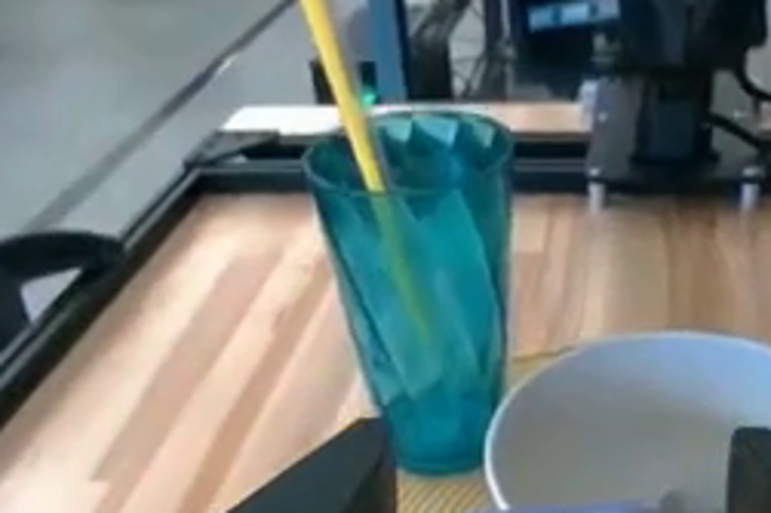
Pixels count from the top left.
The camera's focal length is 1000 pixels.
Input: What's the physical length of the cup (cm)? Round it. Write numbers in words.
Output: Eighteen centimetres.
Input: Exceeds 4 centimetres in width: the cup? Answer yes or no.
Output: Yes.
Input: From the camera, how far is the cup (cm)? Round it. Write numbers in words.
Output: Forty-three centimetres.
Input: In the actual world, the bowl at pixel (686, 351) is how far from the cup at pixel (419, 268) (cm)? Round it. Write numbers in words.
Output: Thirteen centimetres.
